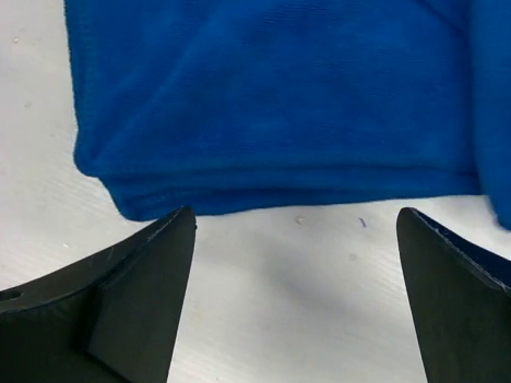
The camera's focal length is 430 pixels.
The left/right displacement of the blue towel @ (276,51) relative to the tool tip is 0.009 m left.
